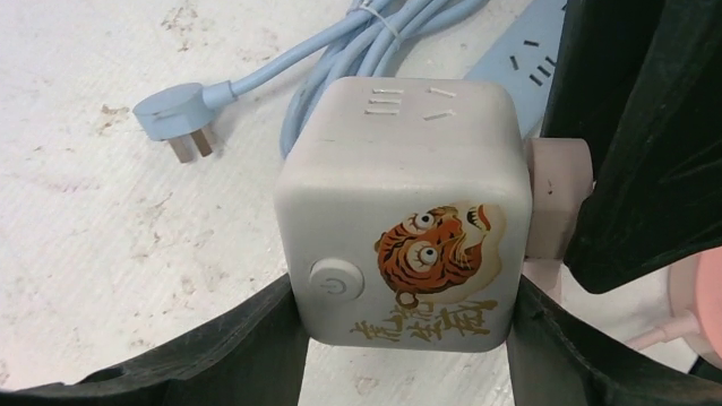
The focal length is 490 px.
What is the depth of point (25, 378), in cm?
26.6
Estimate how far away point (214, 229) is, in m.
0.27
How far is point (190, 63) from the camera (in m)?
0.28
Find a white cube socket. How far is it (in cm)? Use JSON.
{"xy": [404, 203], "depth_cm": 10.1}
